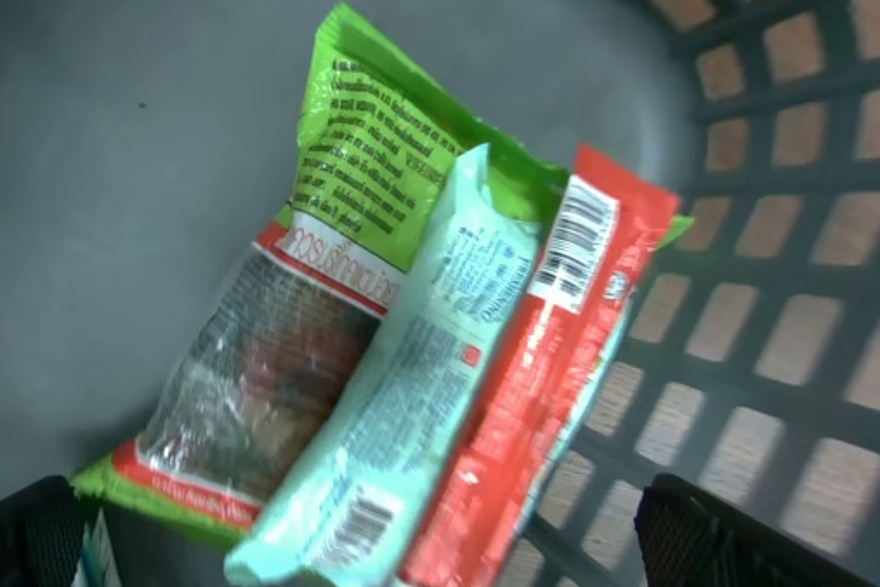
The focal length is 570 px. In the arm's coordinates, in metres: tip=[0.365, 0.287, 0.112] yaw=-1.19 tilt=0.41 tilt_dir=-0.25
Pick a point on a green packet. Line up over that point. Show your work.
Green packet: pixel (262, 372)
Where the gripper would land: (299, 393)
Offset right in the image ≈ -0.010 m
Offset up in the image ≈ 0.007 m
Image right, in the arm's axes = (cos(yaw), sin(yaw)) = (cos(-1.19), sin(-1.19)) = (0.372, -0.928)
Image up, in the arm's axes = (-sin(yaw), cos(yaw)) = (0.928, 0.372)
Move = offset right · image right + offset up · image up = -0.010 · (0.372, -0.928) + 0.007 · (0.928, 0.372) = (0.003, 0.012) m
Goal = tip + move = (0.365, 0.287) + (0.003, 0.012) = (0.368, 0.299) m
Distance to move = √(0.003² + 0.012²) = 0.012 m
Lined up before the move (within 0.02 m)? 0.012 < 0.02, so yes
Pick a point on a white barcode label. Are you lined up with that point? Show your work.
White barcode label: pixel (582, 231)
Where the gripper would land: (299, 393)
Offset right in the image ≈ 0.069 m
Offset up in the image ≈ 0.047 m
Image right, in the arm's axes = (cos(yaw), sin(yaw)) = (cos(-1.19), sin(-1.19)) = (0.372, -0.928)
Image up, in the arm's axes = (-sin(yaw), cos(yaw)) = (0.928, 0.372)
Move = offset right · image right + offset up · image up = 0.069 · (0.372, -0.928) + 0.047 · (0.928, 0.372) = (0.069, -0.047) m
Goal = tip + move = (0.365, 0.287) + (0.069, -0.047) = (0.434, 0.240) m
Distance to move = √(0.069² + (-0.047)²) = 0.083 m
Lined up (within 0.02 m)? 0.083 ≥ 0.02, so no
